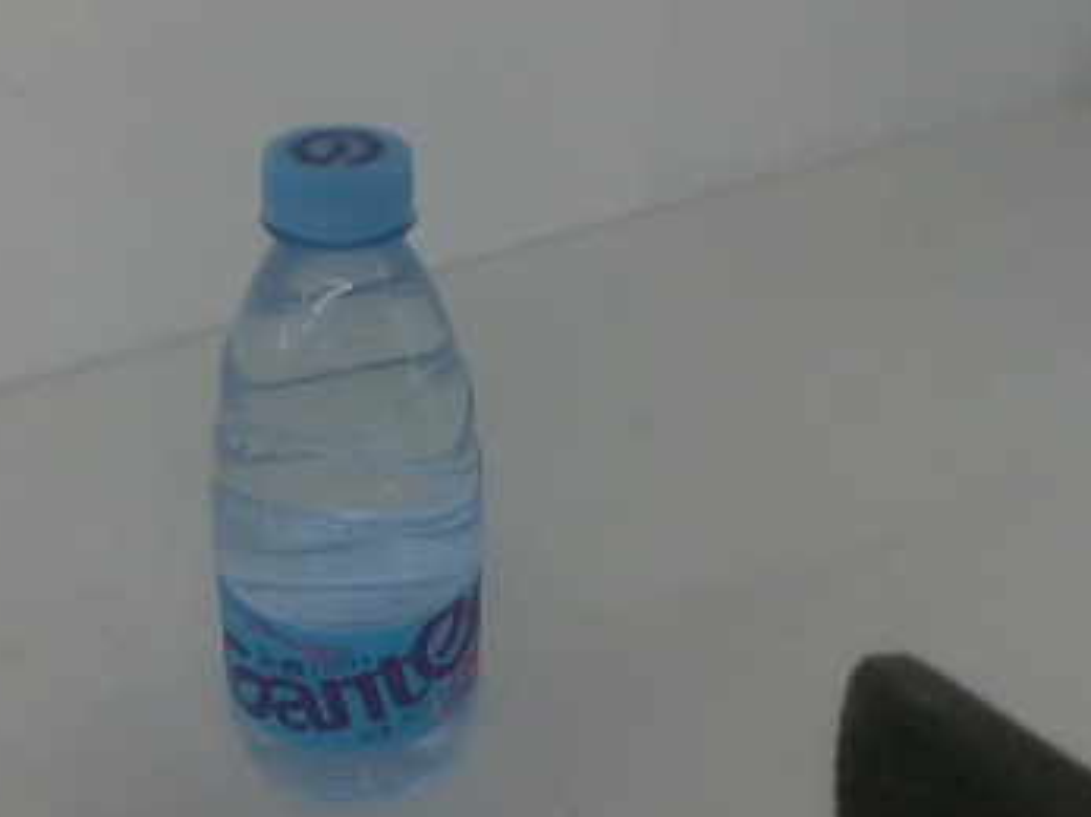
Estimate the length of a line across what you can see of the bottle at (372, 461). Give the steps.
Physical size ≈ 6.0 cm
Edge pixels: (212, 461), (479, 461)
Size in the image = 479 - 212 = 267 px
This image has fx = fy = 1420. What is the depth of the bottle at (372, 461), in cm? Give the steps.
Distance = focal length * physical size / size in the image = 1420 * 6.0 / 267 = 31.9 cm
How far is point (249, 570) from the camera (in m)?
0.31
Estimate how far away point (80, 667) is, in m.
0.41
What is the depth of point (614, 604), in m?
0.43
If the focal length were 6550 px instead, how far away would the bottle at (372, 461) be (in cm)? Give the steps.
Distance = focal length * physical size / size in the image = 6550 * 6.0 / 267 = 147.2 cm
